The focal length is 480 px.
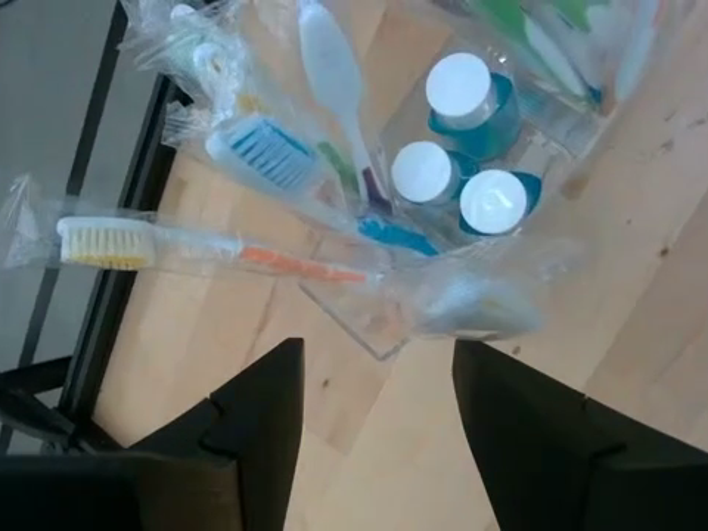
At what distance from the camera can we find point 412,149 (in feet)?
0.594

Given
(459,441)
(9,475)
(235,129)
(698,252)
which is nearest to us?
(9,475)

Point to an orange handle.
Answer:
(300, 266)

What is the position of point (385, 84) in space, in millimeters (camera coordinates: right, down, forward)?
(18, -104, 276)

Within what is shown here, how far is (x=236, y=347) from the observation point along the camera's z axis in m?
0.326

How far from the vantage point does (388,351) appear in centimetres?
28.5

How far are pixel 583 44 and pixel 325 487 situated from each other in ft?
0.956

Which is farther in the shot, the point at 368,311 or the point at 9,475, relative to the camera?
the point at 368,311

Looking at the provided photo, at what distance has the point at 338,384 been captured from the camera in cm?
29.9

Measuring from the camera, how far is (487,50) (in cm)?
25.3

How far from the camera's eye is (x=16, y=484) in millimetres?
34

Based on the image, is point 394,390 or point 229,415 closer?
point 229,415

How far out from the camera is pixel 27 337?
1.662 m

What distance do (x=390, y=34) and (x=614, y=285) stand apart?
0.180m

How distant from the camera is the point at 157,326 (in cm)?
35.4

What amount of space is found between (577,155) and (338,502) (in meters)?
0.247

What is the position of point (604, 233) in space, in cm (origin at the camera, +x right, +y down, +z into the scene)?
(12.2, -1.5, 23.9)

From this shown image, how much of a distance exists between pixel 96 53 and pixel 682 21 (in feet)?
5.520
